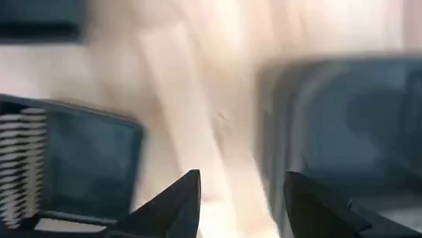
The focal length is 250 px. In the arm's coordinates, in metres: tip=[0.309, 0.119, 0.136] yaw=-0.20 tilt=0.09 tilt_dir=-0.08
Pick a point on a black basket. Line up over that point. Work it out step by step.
Black basket: at (61, 165)
Going straight down, the gripper lands at: (216, 98)
Gap right in the picture ≈ -0.164 m
Gap up in the picture ≈ -0.063 m
Picture right, in the arm's axes = (cos(yaw), sin(yaw)) = (cos(-0.20), sin(-0.20)) = (0.980, -0.199)
Picture up, in the arm's axes = (-sin(yaw), cos(yaw)) = (0.199, 0.980)
Move = gap right · picture right + gap up · picture up = -0.164 · (0.980, -0.199) + (-0.063) · (0.199, 0.980) = (-0.173, -0.029) m
New position = tip + move = (0.309, 0.119) + (-0.173, -0.029) = (0.136, 0.090) m
Length of the move = √((-0.173)² + (-0.029)²) = 0.175 m
Lined up to begin with (within 0.02 m)? 0.175 ≥ 0.02, so no
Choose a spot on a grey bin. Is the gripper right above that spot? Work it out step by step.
Grey bin: at (362, 126)
Going straight down, the gripper lands at: (216, 98)
Gap right in the picture ≈ 0.164 m
Gap up in the picture ≈ -0.032 m
Picture right, in the arm's axes = (cos(yaw), sin(yaw)) = (cos(-0.20), sin(-0.20)) = (0.980, -0.199)
Picture up, in the arm's axes = (-sin(yaw), cos(yaw)) = (0.199, 0.980)
Move = gap right · picture right + gap up · picture up = 0.164 · (0.980, -0.199) + (-0.032) · (0.199, 0.980) = (0.154, -0.064) m
New position = tip + move = (0.309, 0.119) + (0.154, -0.064) = (0.463, 0.055) m
Length of the move = √(0.154² + (-0.064)²) = 0.167 m
Lined up (within 0.02 m)? 0.167 ≥ 0.02, so no
